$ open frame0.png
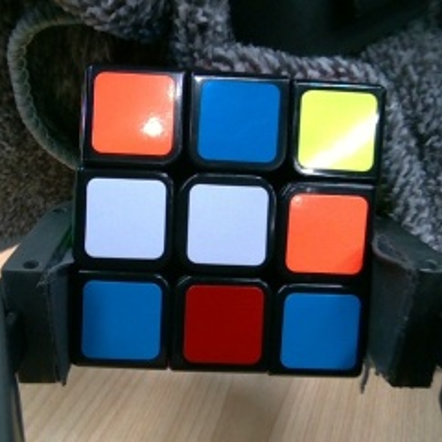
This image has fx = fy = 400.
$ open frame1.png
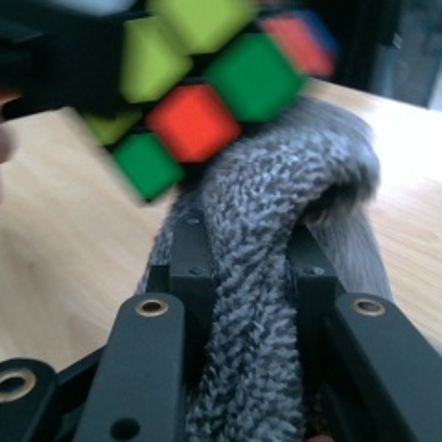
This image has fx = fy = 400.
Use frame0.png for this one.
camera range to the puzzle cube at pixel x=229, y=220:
8.2 cm.
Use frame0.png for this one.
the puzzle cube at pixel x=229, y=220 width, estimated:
6.0 cm.
